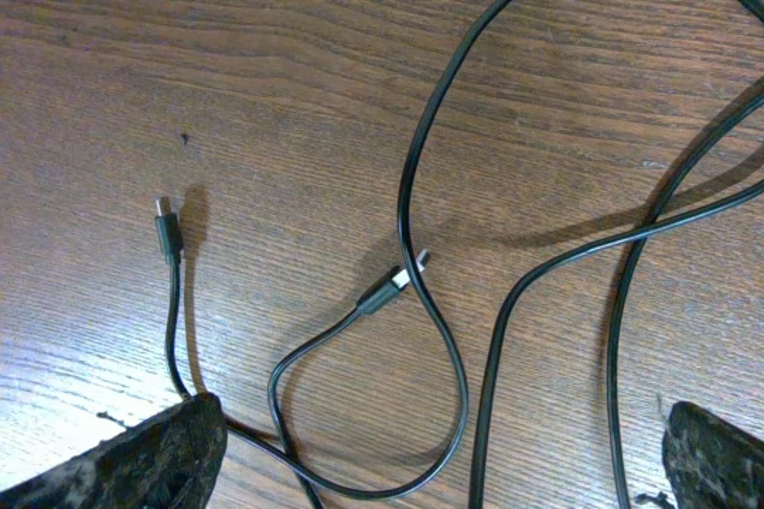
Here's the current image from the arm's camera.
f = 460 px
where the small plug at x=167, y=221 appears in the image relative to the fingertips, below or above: above
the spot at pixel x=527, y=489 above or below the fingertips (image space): below
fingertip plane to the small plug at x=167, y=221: 0.10m
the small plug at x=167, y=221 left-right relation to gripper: left
